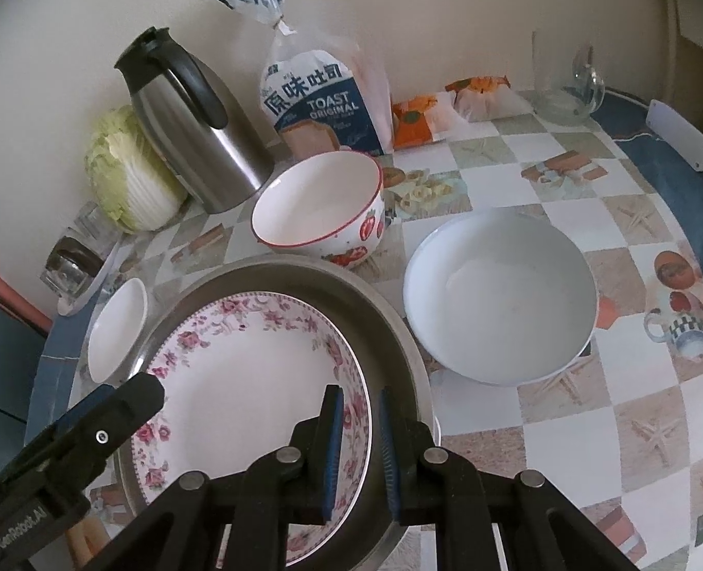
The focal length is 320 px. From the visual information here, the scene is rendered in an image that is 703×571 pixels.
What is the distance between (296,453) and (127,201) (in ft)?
1.533

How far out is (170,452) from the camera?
18.1 centimetres

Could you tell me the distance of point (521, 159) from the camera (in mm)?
284

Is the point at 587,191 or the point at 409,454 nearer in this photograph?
the point at 409,454

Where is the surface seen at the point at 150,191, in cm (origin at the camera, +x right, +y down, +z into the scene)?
(-29.5, -14.4, 38.2)

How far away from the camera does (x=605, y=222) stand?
0.212 m

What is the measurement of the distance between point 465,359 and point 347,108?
275 millimetres

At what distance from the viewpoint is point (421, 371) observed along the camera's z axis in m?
0.150

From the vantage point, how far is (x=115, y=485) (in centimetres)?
22.1

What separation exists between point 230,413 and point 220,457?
33 mm

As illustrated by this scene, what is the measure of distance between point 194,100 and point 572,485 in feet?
1.472

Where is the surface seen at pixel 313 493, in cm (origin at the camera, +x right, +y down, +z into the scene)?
(-0.9, 5.0, 6.4)

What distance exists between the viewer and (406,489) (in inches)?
2.55

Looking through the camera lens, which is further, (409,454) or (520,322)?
(520,322)

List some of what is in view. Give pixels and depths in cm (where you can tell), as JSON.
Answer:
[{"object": "plain white bowl", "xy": [501, 299], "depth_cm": 18.7}, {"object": "red-rimmed strawberry bowl", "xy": [320, 206], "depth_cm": 30.7}, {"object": "squarish white bowl", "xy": [115, 329], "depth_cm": 29.2}, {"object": "round steel pan", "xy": [392, 329], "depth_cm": 16.6}, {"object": "glass pitcher", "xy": [562, 88]}, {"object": "floral-rimmed white plate", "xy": [248, 386], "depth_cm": 20.7}]

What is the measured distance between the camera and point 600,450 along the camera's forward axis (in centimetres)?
13.0

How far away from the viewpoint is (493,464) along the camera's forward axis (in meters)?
0.154
